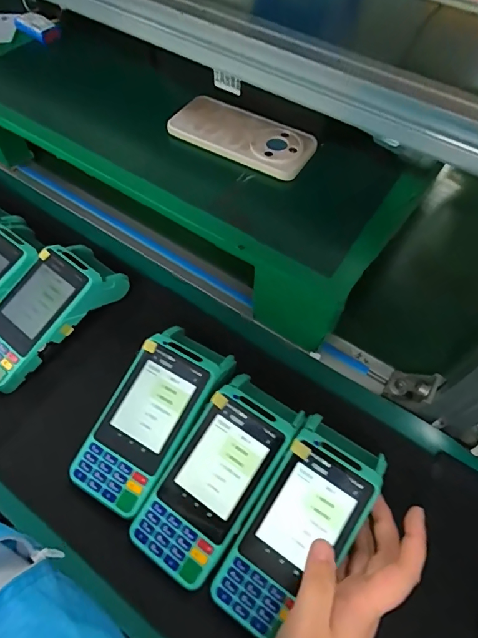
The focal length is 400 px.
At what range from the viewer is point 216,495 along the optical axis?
33.2cm

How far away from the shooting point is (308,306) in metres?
0.396

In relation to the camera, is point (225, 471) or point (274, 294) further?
point (274, 294)

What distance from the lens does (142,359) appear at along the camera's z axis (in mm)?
379

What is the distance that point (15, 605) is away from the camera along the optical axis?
0.209 meters

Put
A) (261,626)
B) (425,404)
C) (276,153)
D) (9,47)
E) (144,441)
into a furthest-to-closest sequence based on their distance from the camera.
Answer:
1. (9,47)
2. (276,153)
3. (425,404)
4. (144,441)
5. (261,626)

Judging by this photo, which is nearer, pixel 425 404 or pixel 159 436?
pixel 159 436

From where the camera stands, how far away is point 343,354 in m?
0.457

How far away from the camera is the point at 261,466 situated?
0.334 metres

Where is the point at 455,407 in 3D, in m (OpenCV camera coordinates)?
(0.197, 0.080, 0.369)

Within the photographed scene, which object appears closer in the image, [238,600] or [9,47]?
[238,600]

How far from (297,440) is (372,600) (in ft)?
0.383

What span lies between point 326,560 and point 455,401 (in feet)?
0.621

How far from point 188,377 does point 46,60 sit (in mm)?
554

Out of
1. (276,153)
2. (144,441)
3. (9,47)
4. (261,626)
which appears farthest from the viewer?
(9,47)

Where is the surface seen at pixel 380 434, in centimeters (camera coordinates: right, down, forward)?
(14.6, 11.9, 41.8)

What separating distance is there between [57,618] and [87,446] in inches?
6.06

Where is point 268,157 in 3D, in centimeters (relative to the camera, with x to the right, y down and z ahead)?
(3.3, -17.9, 44.7)

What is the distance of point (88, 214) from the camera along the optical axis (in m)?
0.567

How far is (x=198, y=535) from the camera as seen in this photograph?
32.4 centimetres

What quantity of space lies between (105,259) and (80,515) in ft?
1.017

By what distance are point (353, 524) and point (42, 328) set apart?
0.336 meters

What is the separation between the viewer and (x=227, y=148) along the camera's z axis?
0.457 m
